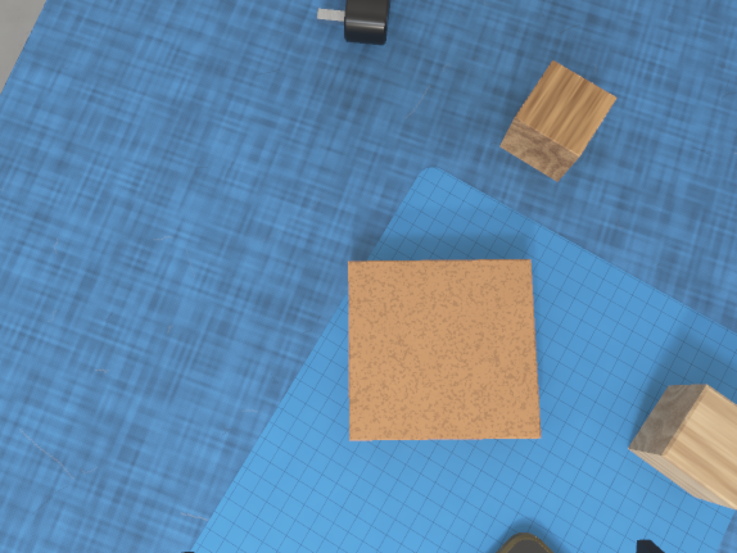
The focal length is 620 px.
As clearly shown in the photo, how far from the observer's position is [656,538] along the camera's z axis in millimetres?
305

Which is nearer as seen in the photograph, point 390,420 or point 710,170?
point 390,420

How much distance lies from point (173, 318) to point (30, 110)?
0.146 meters

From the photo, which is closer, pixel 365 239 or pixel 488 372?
pixel 488 372

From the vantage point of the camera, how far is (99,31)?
360mm

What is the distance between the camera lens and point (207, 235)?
33.6 cm

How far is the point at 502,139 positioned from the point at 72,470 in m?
0.287

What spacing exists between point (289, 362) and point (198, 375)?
48mm

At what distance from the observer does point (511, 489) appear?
0.310 m

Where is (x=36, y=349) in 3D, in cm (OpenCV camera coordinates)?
(-17.4, 3.8, 32.5)

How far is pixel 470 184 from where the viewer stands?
341 mm

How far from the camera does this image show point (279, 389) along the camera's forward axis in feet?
1.051

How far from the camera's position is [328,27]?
359 mm

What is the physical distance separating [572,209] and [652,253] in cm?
4.9

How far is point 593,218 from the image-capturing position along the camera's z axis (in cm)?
33.7

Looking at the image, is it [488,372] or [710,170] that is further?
[710,170]

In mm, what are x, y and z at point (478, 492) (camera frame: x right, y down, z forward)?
(55, 108, 310)
